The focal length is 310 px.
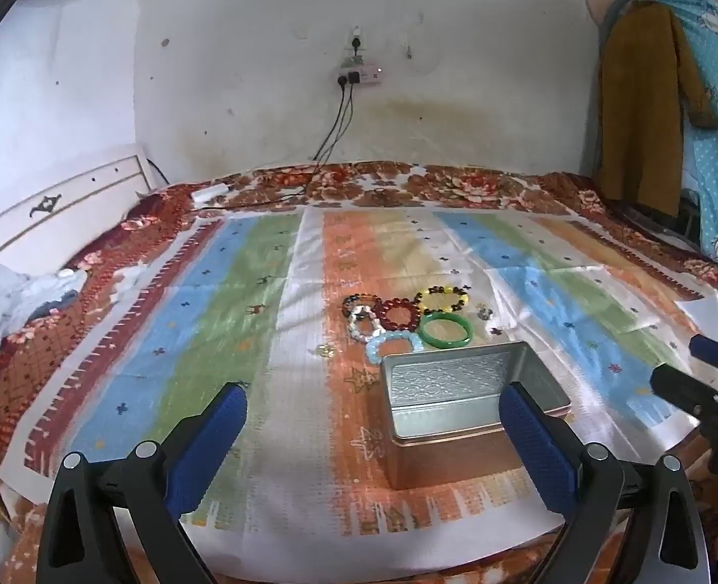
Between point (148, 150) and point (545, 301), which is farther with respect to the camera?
point (148, 150)

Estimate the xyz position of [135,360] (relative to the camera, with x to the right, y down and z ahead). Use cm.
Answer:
(-29.7, 8.8, 32.7)

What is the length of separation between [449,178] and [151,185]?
4.075 feet

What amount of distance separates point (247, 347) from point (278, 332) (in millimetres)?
48

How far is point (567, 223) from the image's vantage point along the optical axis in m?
0.89

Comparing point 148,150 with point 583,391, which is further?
point 148,150

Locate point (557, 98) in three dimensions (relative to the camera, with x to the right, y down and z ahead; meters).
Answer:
(0.897, -0.899, 1.004)

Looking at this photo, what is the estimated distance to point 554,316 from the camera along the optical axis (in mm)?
422

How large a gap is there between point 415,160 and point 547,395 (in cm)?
114.0

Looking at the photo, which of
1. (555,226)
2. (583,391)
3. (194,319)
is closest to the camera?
(583,391)

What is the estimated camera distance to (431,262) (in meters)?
0.57

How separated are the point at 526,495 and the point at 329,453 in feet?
0.56

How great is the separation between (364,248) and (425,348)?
0.32m

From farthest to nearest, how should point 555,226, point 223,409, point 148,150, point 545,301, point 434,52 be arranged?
point 148,150 → point 434,52 → point 555,226 → point 545,301 → point 223,409

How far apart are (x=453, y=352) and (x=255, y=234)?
61.5 centimetres

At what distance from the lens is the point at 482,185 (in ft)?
3.45

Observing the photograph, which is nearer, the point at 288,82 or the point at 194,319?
the point at 194,319

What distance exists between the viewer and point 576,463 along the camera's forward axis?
0.179ft

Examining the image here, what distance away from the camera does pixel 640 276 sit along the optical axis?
1.785 feet

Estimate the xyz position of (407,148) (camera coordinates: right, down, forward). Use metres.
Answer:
(0.188, -0.577, 1.141)

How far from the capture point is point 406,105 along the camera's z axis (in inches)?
41.44

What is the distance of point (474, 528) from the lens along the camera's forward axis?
0.17 metres

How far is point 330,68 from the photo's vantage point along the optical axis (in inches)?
37.83
